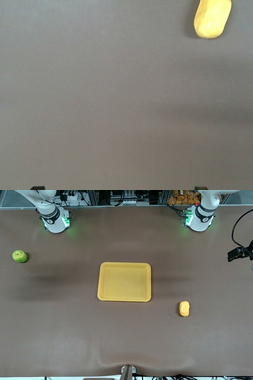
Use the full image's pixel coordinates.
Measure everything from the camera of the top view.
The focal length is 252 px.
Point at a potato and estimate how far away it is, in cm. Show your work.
Position in the image: (211, 12)
Edge pixels: (197, 8), (228, 18)
Size in the image = sqrt((228 - 197)**2 + (18 - 8)**2) = 33 px
True size ~ 6.2 cm
Distance = focal length * true size / size in the image = 252 * 6.2 / 33 = 47.3 cm
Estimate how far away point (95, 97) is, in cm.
57.4
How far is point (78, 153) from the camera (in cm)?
62.0
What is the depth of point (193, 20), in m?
0.514
